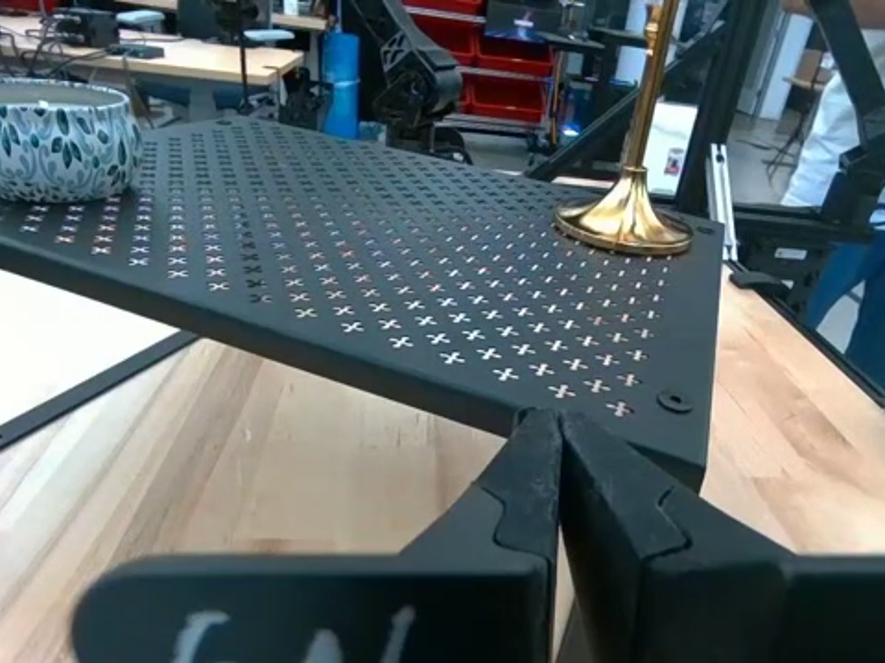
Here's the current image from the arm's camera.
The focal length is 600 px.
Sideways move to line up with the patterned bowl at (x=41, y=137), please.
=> Left by 6.9 inches.
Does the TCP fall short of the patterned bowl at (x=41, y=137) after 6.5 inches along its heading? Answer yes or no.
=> No.
